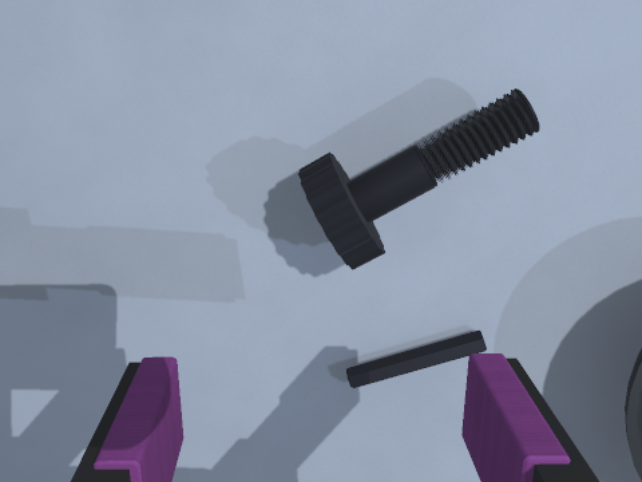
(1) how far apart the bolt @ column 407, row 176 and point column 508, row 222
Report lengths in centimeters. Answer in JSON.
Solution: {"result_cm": 5.0}
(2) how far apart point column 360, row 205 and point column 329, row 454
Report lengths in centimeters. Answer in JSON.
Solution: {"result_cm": 10.9}
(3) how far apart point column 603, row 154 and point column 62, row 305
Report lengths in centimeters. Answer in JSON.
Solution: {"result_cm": 21.0}
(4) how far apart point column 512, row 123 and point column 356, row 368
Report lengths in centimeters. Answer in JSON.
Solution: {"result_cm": 10.4}
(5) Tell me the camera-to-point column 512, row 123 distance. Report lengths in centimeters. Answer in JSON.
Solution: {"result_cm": 19.1}
